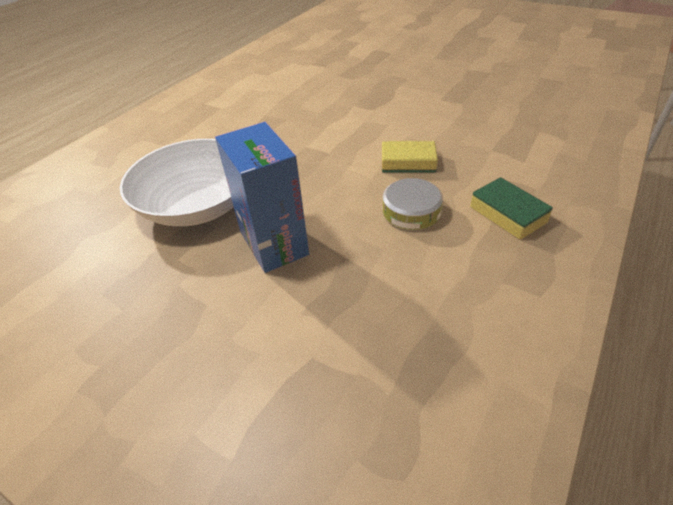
Query: How far is the bowl located at <178, 184> located from the can located at <412, 204>? [metres] A rough figure will do. Reply in plain English.
Result: 0.38 metres or so.
Query: I want to know how far the point at <394, 169> is from the sponge located at <511, 207>. [metres] A rough figure will do. Reply in plain English.
Result: That's roughly 0.20 metres.
Query: Estimate the true distance between the point at <227, 129> and the point at <162, 266>. [metres] A rough figure will do. Reply in plain English.
Result: 0.36 metres or so.
